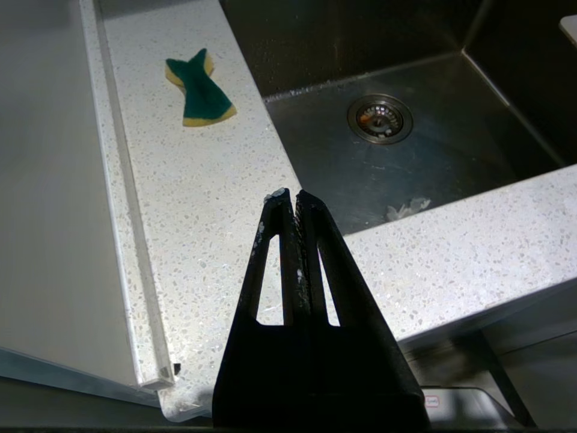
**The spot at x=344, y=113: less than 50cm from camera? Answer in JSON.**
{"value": false}

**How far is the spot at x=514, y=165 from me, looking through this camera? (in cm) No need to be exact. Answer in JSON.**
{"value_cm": 67}

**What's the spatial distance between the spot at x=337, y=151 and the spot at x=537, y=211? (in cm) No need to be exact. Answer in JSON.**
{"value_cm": 34}

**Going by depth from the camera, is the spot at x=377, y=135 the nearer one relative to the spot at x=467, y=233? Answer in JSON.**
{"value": false}

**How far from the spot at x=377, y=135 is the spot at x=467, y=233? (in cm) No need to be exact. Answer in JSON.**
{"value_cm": 36}

